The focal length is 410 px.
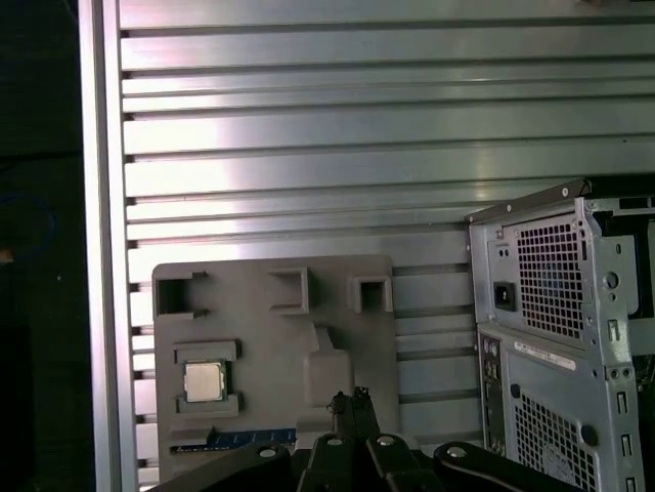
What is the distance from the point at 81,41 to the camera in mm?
380

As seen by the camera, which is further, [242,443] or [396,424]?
[396,424]

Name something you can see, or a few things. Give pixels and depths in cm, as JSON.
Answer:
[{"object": "cpu", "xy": [203, 382], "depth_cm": 35.0}, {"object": "grey tray", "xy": [277, 339], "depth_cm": 36.8}]

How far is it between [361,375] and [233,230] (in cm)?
17.9

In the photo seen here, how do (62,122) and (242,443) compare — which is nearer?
(242,443)

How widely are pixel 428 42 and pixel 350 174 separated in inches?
6.06

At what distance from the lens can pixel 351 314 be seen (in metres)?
0.37

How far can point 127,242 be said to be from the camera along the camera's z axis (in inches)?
14.75

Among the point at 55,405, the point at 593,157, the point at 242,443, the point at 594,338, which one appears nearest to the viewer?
the point at 594,338

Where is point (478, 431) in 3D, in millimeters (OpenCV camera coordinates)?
(143, 171, 381)

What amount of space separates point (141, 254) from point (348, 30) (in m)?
0.29

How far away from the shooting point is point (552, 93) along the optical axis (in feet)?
1.31

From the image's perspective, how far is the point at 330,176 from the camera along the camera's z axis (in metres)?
0.38

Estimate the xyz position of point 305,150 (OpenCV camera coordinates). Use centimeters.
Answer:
(-2.1, -9.6, 38.6)

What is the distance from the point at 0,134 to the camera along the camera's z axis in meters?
1.21

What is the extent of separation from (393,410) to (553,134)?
310 mm

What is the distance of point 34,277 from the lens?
1188mm

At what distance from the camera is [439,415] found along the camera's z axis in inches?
14.93
